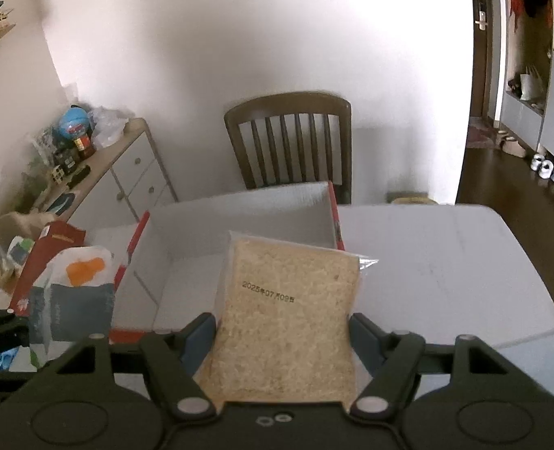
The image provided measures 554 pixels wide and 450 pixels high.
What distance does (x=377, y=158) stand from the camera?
1.157 m

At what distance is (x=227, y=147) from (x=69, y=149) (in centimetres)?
63.9

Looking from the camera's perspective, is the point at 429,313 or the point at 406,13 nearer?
the point at 429,313

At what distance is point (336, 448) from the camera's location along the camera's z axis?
0.137 feet

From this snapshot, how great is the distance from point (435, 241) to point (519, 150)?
2320mm

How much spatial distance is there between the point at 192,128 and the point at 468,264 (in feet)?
3.479

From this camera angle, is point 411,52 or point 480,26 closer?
point 411,52

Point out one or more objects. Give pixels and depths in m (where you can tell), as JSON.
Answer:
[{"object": "box", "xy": [249, 213], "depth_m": 0.432}, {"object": "cluttered sideboard", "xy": [127, 172], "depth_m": 0.977}, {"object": "white table", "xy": [432, 262], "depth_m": 0.397}, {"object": "wooden chair", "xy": [291, 140], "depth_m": 1.119}, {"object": "clear bag", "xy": [291, 316]}, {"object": "packet", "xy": [74, 291], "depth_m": 0.186}]

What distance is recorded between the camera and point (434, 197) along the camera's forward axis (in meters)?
1.249

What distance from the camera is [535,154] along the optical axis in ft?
5.491

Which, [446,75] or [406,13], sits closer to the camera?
[406,13]

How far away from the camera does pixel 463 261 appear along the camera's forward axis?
0.385m

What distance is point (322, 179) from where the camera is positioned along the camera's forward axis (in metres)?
1.177

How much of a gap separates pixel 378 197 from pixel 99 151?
117.1 cm

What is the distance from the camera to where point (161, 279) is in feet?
1.459

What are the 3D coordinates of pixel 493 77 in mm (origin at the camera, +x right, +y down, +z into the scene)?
(1983, -1425, 2028)

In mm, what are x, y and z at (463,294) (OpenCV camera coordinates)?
(252, 90, 345)

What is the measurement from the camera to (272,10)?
0.820m
